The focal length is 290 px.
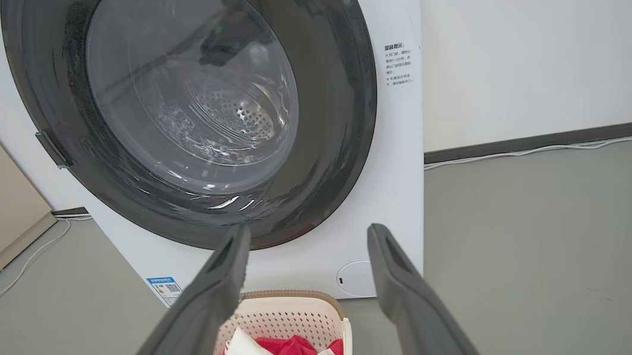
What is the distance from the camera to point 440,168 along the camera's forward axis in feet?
2.996

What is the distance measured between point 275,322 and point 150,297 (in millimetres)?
416

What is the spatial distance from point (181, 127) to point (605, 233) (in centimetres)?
87.2

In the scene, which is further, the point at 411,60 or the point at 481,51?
the point at 481,51

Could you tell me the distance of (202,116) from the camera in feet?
1.447

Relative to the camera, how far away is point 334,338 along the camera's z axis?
49.9 centimetres

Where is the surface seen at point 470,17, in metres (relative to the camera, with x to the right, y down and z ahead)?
(0.356, -0.369, 0.673)

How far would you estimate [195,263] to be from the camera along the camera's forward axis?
0.559 metres

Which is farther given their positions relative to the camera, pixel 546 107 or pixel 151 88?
pixel 546 107

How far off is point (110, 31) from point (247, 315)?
0.488m

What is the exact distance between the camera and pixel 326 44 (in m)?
0.315

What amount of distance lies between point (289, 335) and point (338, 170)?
33.1 centimetres

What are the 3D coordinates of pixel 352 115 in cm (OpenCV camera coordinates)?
(4.3, -7.4, 34.9)

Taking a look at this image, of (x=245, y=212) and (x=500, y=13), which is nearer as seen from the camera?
(x=245, y=212)

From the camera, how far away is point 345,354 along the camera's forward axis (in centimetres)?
38.9

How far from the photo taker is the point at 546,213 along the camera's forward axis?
27.28 inches

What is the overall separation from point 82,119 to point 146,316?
50.4 centimetres

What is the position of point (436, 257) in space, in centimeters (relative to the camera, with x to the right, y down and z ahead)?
(26.9, 18.0, 65.5)

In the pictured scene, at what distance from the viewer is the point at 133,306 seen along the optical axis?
0.708 metres

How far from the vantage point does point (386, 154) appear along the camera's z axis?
41.2 centimetres

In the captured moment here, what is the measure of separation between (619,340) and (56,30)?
3.052ft
